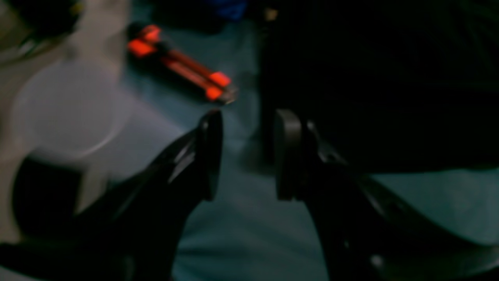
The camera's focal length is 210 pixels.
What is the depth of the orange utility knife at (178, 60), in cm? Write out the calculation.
Real size ≈ 16.2 cm
Edges: (128, 30), (235, 94)
Size in pixels = sqrt((235 - 128)^2 + (94 - 30)^2) = 125 px
Distance = focal length * real size / size in pixels = 210 * 16.2 / 125 = 27.2 cm
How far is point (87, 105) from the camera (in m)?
0.260
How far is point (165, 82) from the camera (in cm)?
27.3
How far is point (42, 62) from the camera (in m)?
0.272
